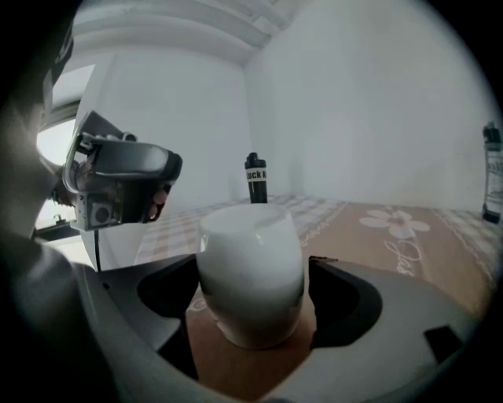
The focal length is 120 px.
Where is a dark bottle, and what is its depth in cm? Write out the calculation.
Position in the image: (254, 165)
Edges: (247, 178), (266, 177)
Apparent size = √((266 − 247)² + (178 − 177)²) = 19 px
Real size ≈ 7.3 cm
Distance from the camera = focal length × real size ÷ apparent size = 120 × 7.3 ÷ 19 = 46.1 cm
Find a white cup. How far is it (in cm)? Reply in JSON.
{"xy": [250, 255], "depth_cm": 5.5}
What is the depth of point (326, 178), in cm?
44.6
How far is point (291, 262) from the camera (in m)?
0.063
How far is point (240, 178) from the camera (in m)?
0.770
